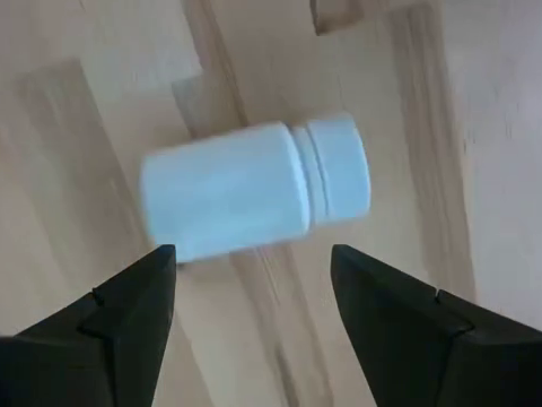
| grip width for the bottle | 41 mm |
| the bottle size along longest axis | 74 mm |
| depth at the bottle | 119 mm |
